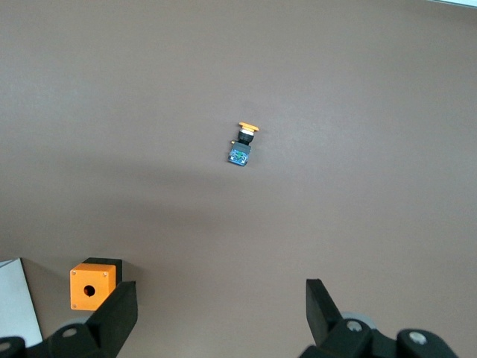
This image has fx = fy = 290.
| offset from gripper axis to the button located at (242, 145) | Right by 0.7 inches and up by 3.2 inches |
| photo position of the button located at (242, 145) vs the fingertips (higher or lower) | Higher |
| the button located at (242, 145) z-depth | 20.9 inches |
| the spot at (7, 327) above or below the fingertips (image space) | Below |
